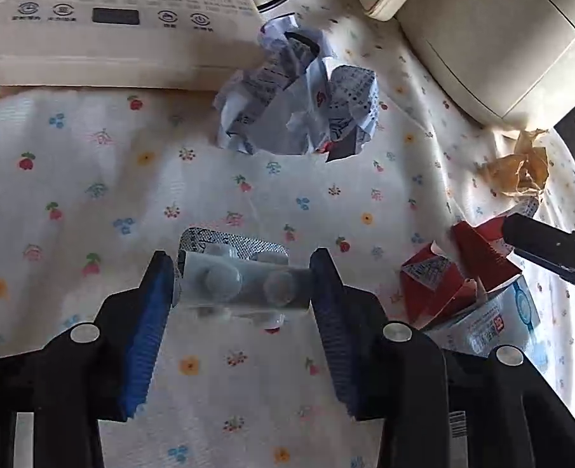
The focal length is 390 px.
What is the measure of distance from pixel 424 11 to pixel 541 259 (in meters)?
0.242

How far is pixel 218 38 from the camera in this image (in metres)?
0.176

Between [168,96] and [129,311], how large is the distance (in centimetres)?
12.1

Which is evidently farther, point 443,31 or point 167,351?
point 443,31

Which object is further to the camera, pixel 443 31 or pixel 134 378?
pixel 443 31

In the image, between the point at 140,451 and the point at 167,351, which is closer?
the point at 140,451

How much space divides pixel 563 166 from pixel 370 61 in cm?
29.5

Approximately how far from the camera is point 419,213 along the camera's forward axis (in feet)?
0.732

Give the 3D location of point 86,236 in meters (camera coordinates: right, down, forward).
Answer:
(-0.073, 0.003, 0.130)

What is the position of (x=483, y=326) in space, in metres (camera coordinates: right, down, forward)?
(0.091, 0.046, 0.163)

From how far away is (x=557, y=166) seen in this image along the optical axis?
0.378 meters

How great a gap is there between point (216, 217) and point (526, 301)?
0.186 meters

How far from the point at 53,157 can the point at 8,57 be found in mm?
48

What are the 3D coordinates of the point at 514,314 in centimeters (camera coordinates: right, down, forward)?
(12.5, 4.9, 18.7)

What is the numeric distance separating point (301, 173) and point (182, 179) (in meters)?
0.064

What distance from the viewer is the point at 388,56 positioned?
0.945 ft

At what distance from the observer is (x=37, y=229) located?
4.88 inches

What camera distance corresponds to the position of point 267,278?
0.381ft

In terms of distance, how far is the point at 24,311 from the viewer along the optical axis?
0.361ft

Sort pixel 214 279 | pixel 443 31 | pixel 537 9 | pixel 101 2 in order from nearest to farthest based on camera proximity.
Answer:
pixel 214 279, pixel 101 2, pixel 537 9, pixel 443 31

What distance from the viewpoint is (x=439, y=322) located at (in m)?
0.172

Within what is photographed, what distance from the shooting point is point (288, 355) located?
15.3 centimetres

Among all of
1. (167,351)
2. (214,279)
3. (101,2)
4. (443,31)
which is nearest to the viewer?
(214,279)
